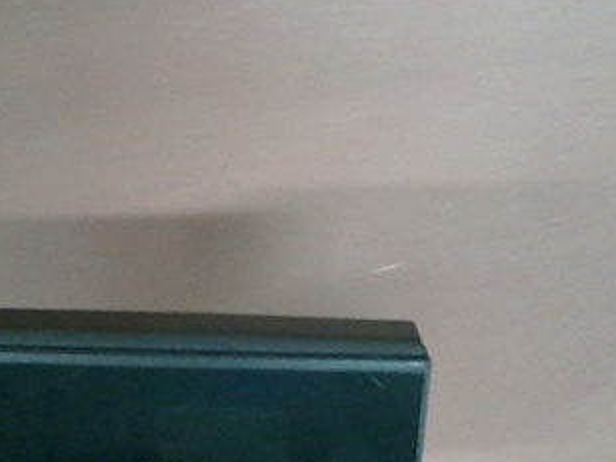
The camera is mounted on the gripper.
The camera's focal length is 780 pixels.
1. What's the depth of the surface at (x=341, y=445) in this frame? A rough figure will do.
~5 in.
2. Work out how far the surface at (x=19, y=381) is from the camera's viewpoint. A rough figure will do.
~4 in.
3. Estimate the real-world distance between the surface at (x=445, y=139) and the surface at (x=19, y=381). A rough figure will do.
~4 in.
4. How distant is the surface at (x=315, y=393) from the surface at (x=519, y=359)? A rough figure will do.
~5 in.
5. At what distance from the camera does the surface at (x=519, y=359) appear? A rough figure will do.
~9 in.
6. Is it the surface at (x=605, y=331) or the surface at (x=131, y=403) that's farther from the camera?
The surface at (x=605, y=331).
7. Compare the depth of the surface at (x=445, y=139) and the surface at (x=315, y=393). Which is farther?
The surface at (x=445, y=139).
